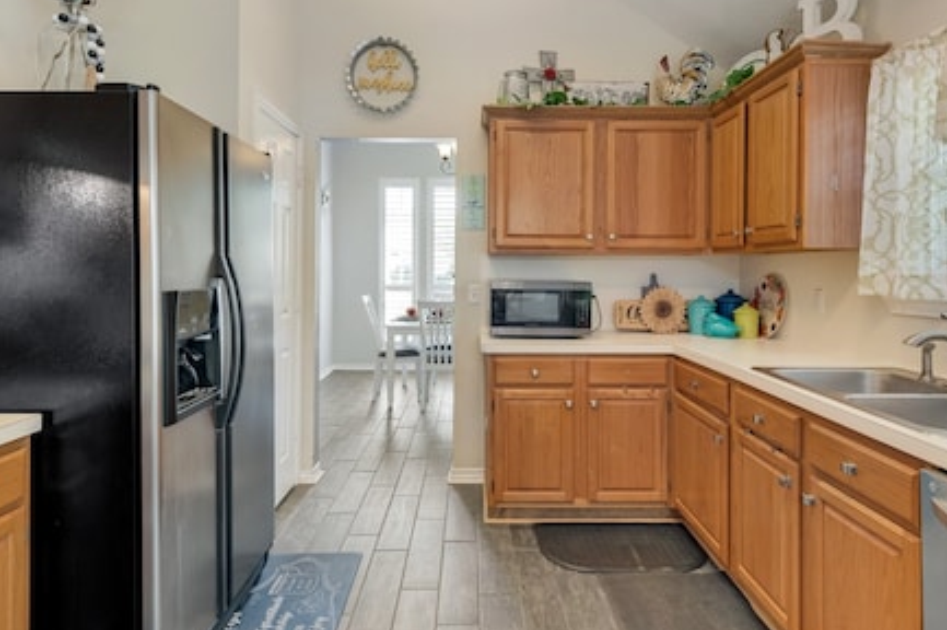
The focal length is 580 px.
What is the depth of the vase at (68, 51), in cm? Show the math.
Edges: (67, 12), (67, 90)
True span ≈ 29.5 cm
Span in pixels = 90 − 12 = 78 px
Depth = focal length × true span ÷ span in pixels = 580 × 29.5 ÷ 78 = 219.4 cm
